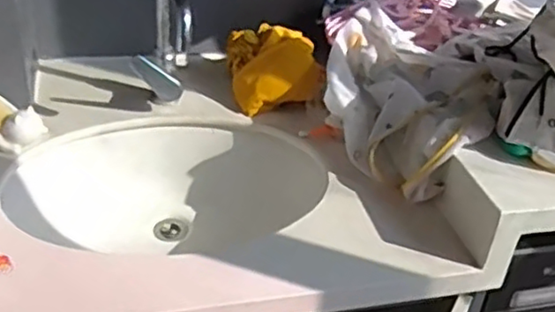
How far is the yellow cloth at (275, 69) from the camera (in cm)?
118.1
